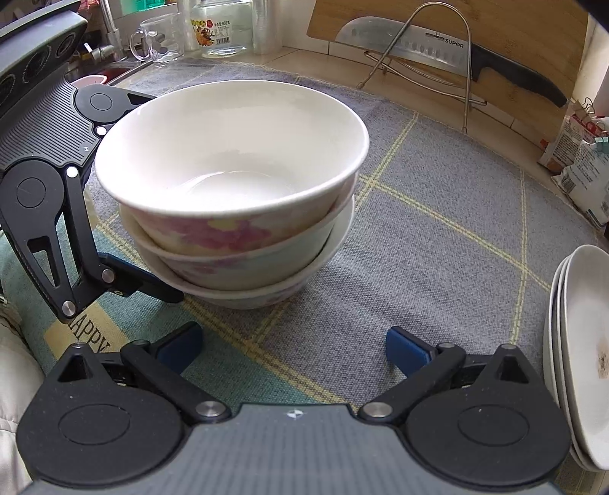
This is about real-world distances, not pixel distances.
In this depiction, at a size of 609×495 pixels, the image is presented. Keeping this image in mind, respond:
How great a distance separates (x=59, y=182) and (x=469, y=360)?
19.7 centimetres

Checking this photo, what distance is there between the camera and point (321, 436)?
0.045 meters

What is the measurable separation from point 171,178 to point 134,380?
3.97 inches

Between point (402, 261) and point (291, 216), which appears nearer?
point (291, 216)

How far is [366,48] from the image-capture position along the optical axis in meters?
0.272

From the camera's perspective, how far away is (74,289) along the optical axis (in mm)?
102

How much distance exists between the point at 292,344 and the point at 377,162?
0.167 metres

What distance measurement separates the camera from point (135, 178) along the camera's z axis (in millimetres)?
108

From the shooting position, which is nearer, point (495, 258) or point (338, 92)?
point (495, 258)

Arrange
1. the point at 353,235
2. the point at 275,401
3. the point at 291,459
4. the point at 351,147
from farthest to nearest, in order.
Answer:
1. the point at 353,235
2. the point at 275,401
3. the point at 351,147
4. the point at 291,459

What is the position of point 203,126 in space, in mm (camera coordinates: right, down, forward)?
(-49, -72, 136)

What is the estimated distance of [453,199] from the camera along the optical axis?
20.7 centimetres

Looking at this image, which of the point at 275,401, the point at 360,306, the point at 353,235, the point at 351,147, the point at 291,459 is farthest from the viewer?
the point at 353,235

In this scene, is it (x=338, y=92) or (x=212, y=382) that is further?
(x=338, y=92)

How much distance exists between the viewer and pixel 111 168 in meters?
0.086

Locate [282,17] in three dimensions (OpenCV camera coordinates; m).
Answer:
(-0.020, -0.420, 0.358)

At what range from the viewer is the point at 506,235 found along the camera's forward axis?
0.188 meters

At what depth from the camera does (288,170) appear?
5.63 inches

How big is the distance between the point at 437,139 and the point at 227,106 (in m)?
0.227

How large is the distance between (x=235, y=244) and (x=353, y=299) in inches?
3.83

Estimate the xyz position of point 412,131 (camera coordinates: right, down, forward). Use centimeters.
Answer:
(12.4, -13.4, 25.7)

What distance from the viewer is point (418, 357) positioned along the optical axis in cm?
10.2

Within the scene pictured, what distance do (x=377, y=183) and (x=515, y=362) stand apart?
174 millimetres
